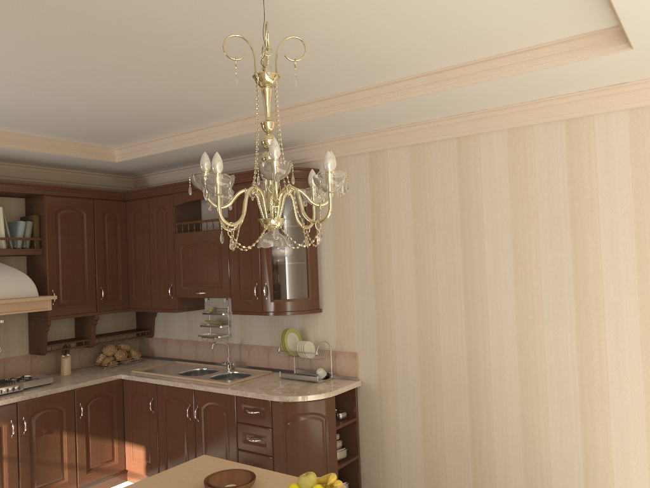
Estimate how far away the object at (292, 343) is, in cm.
401.4
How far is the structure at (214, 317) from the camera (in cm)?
456.1
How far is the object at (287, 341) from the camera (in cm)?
402.5
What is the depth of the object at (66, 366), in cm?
450.6
